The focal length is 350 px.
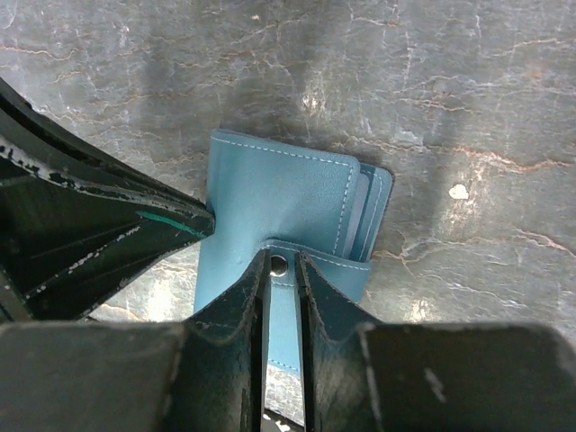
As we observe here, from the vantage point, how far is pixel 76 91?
19.5 cm

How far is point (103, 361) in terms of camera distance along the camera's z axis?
3.2cm

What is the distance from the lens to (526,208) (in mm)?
134

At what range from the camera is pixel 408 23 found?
132mm

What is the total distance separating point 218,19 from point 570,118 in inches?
5.72

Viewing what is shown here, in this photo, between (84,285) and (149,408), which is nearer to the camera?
(149,408)

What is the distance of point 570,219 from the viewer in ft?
0.43

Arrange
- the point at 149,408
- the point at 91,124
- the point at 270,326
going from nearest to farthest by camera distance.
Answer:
the point at 149,408 < the point at 270,326 < the point at 91,124

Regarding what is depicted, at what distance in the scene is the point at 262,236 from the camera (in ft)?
0.52

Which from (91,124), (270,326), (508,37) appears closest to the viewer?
(508,37)

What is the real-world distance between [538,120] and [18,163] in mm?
165

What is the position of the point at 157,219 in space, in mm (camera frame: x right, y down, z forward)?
(-53, 1, 144)

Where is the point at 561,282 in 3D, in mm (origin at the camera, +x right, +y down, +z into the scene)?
(107, 25, 136)

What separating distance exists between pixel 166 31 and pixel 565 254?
0.646 ft

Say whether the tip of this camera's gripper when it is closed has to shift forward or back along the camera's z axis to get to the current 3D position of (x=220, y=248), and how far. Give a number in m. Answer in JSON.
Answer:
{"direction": "forward", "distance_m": 0.020}

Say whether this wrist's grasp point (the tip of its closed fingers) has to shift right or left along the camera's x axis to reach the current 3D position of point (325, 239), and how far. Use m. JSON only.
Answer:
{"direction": "right", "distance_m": 0.018}

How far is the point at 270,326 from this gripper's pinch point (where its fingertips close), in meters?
0.04

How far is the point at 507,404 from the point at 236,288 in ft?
0.26

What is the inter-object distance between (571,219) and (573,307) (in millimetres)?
36

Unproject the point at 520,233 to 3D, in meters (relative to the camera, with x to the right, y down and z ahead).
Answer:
(0.092, 0.006, 0.137)

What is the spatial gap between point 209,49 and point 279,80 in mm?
38

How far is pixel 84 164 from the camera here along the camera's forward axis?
0.12m

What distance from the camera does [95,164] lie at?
0.405 ft

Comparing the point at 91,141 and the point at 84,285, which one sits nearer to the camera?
the point at 84,285

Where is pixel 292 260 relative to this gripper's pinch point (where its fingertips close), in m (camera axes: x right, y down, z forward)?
(0.005, 0.001, 0.003)

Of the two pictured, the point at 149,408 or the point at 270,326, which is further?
the point at 270,326

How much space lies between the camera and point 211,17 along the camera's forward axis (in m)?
0.16
